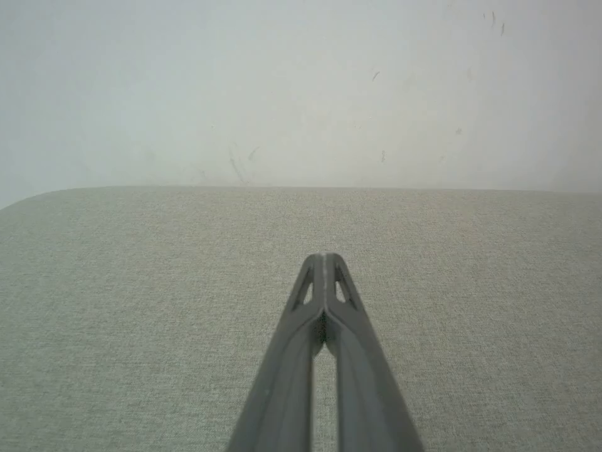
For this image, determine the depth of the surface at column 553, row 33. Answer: ~0.397 metres.
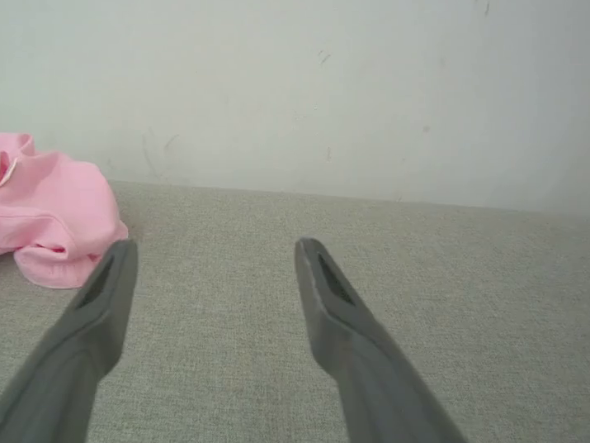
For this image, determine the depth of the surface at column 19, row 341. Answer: ~0.238 metres.
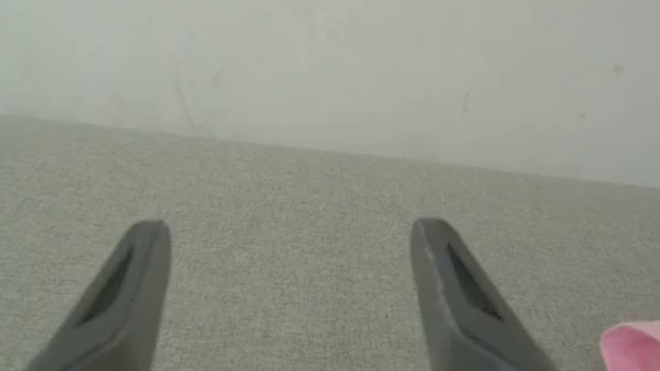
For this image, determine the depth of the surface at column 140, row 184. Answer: ~0.365 metres.
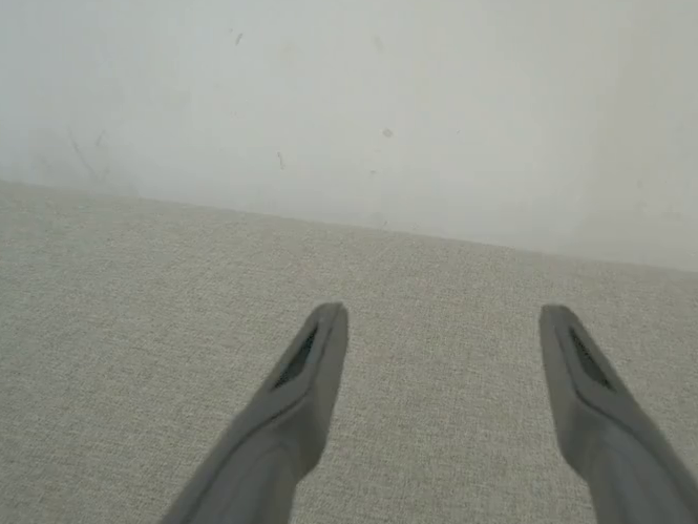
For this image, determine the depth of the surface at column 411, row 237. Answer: ~0.449 metres.
